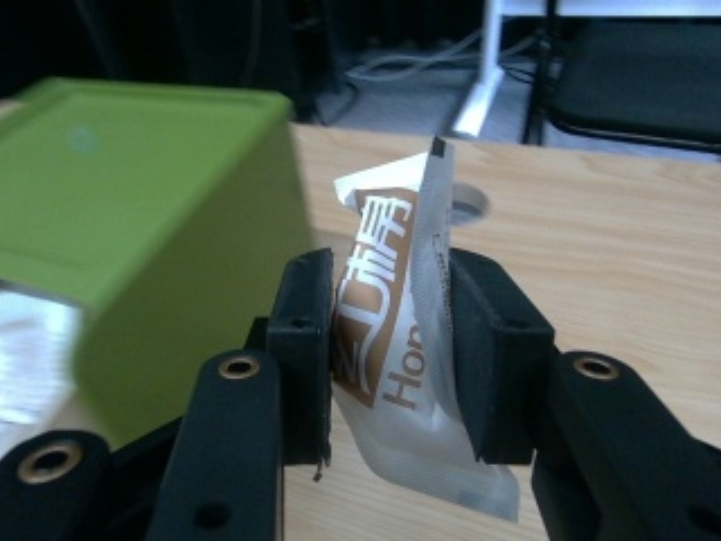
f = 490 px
In camera coordinates, the green lid at [75, 192] has a depth of 17 centimetres.
The picture puts point [316, 420] at a depth of 8 centimetres.
In this image, the depth of point [580, 174] is roughly 36 centimetres.
